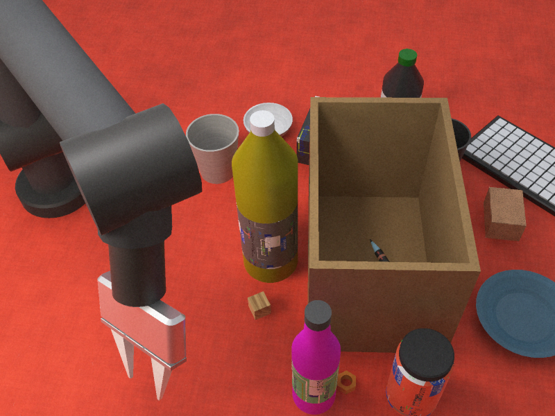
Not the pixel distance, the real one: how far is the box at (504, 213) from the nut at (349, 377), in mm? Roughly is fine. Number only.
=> 370
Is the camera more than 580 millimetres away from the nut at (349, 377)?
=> yes
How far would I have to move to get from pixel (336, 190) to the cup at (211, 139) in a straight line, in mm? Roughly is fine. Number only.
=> 242
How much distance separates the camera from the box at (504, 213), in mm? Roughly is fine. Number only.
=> 1010
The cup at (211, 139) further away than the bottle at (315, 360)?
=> yes
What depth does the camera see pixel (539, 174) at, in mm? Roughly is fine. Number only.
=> 1094
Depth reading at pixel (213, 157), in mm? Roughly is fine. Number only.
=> 1051
